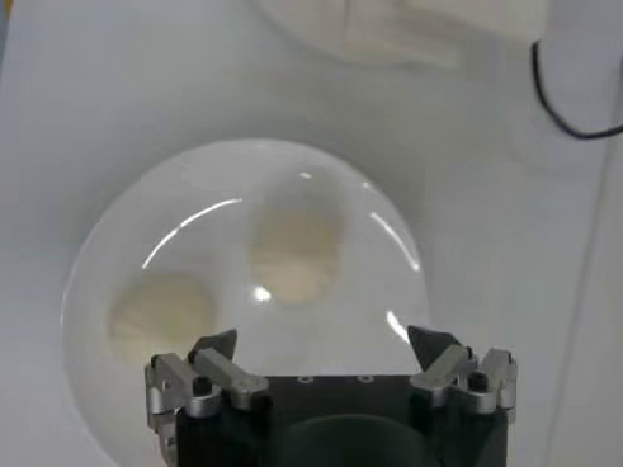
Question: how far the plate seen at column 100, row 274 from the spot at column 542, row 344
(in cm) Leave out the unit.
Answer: 46.6

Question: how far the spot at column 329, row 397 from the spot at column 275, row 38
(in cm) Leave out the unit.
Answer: 32.0

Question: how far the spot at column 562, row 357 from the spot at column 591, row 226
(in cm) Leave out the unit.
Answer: 15.6

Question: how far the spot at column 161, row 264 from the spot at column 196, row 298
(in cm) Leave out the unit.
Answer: 4.1

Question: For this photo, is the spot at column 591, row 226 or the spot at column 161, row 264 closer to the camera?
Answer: spot at column 161, row 264

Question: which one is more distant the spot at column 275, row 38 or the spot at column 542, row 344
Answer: spot at column 542, row 344

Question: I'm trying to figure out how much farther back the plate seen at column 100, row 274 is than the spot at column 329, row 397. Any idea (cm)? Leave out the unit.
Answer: 17.8

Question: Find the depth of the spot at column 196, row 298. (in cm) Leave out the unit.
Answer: 35.6

